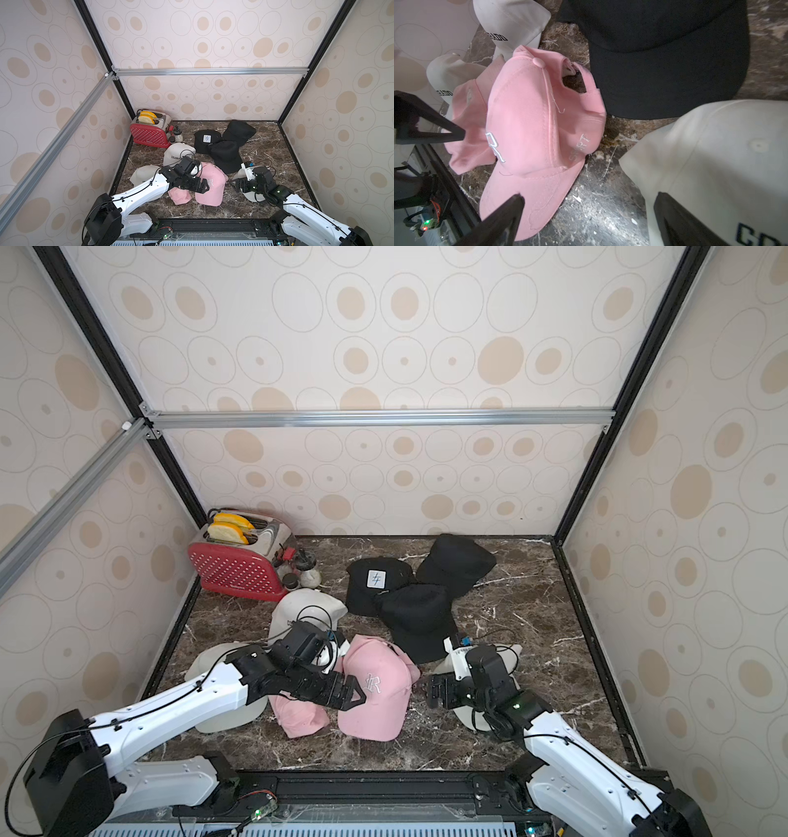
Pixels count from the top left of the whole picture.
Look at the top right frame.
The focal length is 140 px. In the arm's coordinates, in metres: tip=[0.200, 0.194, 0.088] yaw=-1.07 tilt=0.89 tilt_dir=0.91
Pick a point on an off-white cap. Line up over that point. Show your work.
Off-white cap: at (713, 159)
Spot straight below the gripper: (620, 189)
Offset right in the picture ~ 0.086 m
Offset up in the picture ~ 0.027 m
Picture right, in the arm's axes = (cos(yaw), sin(yaw)) = (cos(-1.07), sin(-1.07)) = (0.480, -0.877)
Picture up, in the arm's axes = (-sin(yaw), cos(yaw)) = (0.877, 0.480)
Move = offset right * picture right + offset up * picture up = 0.086 * (0.480, -0.877) + 0.027 * (0.877, 0.480) = (0.065, -0.062) m
New position = tip + move = (0.200, 0.194) + (0.065, -0.062) = (0.265, 0.132) m
Length of the move = sqrt(0.065**2 + (-0.062)**2) = 0.090 m
Lined up before the move (within 0.02 m)? 0.090 >= 0.02, so no
